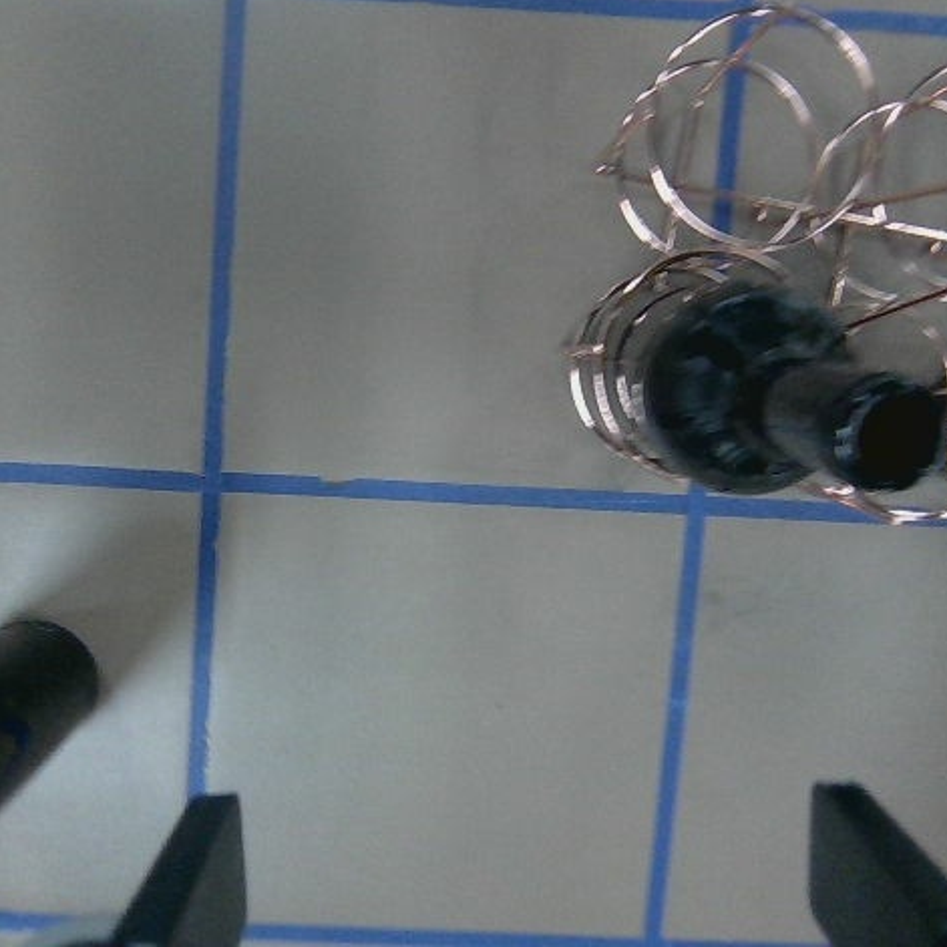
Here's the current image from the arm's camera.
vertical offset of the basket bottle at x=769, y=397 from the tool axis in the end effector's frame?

up 0.068m

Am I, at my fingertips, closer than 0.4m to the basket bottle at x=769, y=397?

yes

